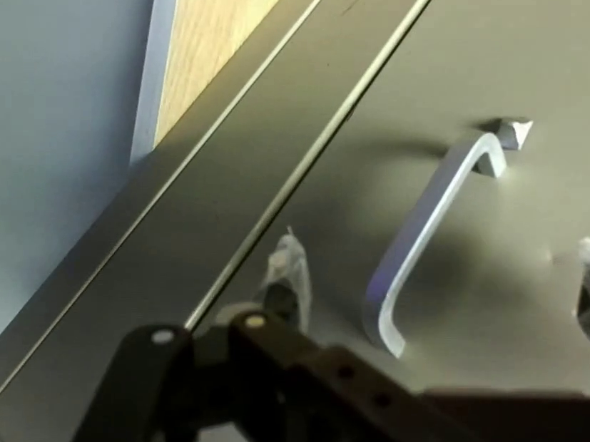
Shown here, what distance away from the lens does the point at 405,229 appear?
0.187 m

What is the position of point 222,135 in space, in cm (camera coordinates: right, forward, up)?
(-4.4, 33.1, 5.3)

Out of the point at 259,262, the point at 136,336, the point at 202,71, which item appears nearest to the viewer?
the point at 136,336

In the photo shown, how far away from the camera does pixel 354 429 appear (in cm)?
8.0

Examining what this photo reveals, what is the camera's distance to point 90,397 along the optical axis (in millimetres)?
257

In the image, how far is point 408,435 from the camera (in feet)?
0.241

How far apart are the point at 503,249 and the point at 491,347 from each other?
1.60 inches

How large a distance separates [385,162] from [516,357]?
11.6 cm

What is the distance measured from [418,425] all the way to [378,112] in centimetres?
22.5

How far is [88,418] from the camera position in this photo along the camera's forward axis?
88 mm

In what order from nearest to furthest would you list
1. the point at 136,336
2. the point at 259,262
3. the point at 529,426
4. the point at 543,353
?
1. the point at 529,426
2. the point at 136,336
3. the point at 543,353
4. the point at 259,262

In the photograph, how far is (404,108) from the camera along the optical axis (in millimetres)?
272

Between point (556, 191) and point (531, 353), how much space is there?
0.069 m

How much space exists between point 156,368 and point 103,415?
13 mm

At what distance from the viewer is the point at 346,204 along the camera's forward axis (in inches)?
9.96

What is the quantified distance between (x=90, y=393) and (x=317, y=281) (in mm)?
123

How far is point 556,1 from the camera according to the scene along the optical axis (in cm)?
26.2

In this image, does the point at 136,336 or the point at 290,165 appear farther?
the point at 290,165

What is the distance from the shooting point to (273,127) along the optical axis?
312mm

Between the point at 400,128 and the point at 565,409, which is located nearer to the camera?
the point at 565,409

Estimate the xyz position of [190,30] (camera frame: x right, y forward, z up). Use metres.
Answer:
(-0.069, 0.357, 0.127)

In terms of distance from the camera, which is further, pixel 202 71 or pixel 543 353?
pixel 202 71

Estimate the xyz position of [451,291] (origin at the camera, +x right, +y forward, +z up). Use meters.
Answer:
(0.062, 0.202, -0.028)
